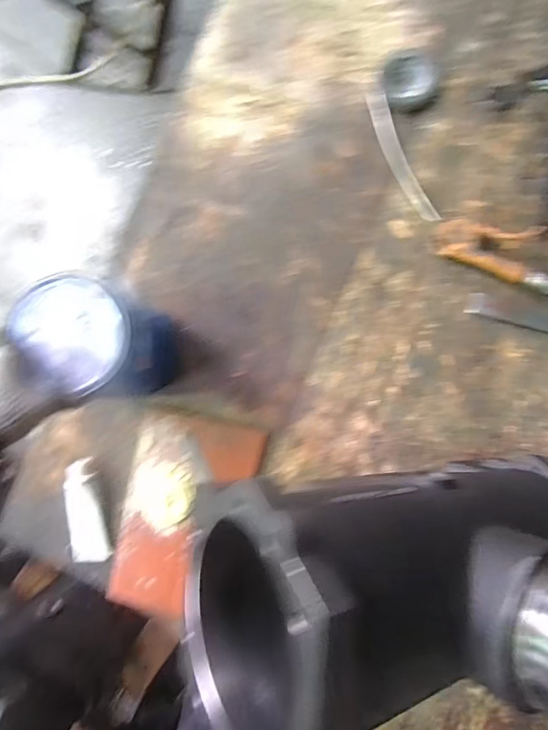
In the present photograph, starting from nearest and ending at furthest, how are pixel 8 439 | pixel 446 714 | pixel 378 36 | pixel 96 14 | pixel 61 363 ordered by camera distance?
pixel 8 439 → pixel 61 363 → pixel 446 714 → pixel 378 36 → pixel 96 14

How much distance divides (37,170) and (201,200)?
84.1 centimetres

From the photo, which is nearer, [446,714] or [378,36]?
[446,714]

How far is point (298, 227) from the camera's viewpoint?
0.639 meters

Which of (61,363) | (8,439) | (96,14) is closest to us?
(8,439)

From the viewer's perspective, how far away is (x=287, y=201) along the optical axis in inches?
25.38

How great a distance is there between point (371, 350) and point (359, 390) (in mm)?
61

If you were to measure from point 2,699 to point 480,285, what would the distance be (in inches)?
38.27

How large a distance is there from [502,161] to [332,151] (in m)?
0.242

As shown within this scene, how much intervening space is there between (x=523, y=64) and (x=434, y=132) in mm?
137

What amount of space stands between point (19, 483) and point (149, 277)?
40.7 cm

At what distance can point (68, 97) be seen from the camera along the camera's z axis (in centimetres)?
124.5

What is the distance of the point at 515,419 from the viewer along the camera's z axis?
1.887 ft

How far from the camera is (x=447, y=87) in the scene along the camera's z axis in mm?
631

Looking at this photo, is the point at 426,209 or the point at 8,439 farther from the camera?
the point at 426,209

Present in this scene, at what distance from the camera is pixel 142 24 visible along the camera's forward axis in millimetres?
1160

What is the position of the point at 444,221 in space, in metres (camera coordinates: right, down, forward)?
(0.237, -0.197, 0.593)

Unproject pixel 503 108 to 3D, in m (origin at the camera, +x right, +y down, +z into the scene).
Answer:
(0.321, -0.357, 0.601)

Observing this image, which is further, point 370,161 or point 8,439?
point 370,161

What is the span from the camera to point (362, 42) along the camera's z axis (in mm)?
629

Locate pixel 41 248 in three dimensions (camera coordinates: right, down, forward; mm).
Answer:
(-658, -328, 1248)

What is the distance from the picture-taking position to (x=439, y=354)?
597 mm

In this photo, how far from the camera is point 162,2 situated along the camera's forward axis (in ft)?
3.792
